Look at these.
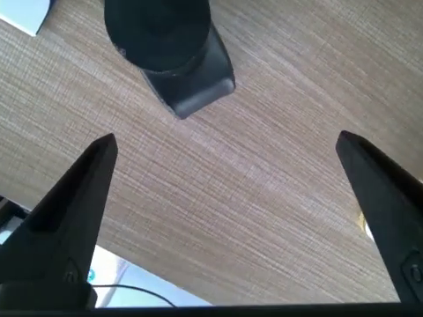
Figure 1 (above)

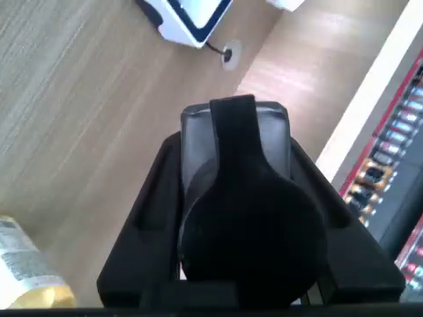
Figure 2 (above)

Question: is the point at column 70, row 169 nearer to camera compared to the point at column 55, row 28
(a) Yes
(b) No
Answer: b

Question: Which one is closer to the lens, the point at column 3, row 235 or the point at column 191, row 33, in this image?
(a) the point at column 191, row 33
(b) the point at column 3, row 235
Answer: b

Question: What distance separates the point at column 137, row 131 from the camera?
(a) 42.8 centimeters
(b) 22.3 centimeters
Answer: a

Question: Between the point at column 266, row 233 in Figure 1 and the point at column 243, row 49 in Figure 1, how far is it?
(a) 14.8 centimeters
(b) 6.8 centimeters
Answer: a

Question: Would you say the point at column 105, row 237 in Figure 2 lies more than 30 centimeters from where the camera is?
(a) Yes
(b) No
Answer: a

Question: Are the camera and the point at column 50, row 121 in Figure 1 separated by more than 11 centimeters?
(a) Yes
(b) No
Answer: a

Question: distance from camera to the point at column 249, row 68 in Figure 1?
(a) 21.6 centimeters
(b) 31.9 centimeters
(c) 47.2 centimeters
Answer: a

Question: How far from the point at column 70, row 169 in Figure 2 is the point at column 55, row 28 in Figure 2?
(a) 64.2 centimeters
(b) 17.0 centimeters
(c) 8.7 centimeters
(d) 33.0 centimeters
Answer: b

